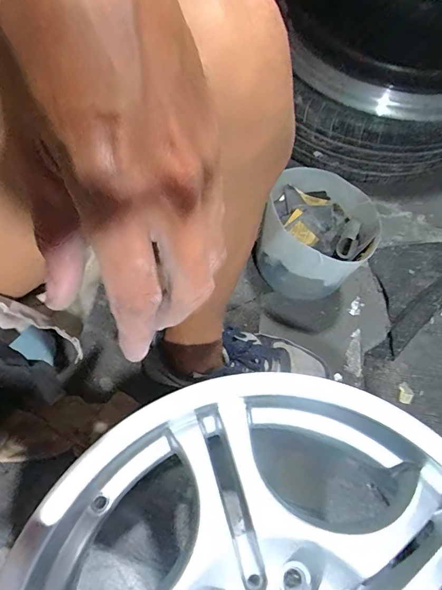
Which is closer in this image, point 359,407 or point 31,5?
point 31,5

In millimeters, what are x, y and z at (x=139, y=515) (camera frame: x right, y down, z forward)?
(-106, 288, 521)

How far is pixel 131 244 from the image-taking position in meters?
0.144

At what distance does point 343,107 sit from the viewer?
2.337 feet

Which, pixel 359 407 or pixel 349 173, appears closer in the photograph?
pixel 359 407

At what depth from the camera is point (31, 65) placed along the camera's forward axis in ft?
0.407

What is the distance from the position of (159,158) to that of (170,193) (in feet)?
0.039

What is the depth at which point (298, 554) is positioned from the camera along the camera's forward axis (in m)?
0.363

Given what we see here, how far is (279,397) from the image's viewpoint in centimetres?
39.5

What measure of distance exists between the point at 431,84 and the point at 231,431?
63.2 centimetres

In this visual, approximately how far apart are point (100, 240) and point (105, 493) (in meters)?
0.326

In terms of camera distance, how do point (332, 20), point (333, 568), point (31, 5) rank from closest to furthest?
point (31, 5) → point (333, 568) → point (332, 20)

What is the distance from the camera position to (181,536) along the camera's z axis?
509 millimetres

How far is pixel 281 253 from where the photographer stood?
23.27 inches

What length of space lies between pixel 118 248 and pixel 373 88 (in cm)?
69.4

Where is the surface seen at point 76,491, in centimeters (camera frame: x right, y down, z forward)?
(-12.4, 16.8, 34.3)

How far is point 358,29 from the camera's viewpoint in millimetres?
656

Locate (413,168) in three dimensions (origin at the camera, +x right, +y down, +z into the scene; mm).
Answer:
(374, -246, 776)

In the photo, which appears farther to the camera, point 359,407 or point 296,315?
point 296,315

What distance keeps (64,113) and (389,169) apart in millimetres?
771

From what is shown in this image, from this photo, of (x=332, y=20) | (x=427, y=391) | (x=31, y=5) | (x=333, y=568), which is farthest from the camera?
(x=332, y=20)

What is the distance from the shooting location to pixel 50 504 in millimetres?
330

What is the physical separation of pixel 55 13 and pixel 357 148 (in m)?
0.714
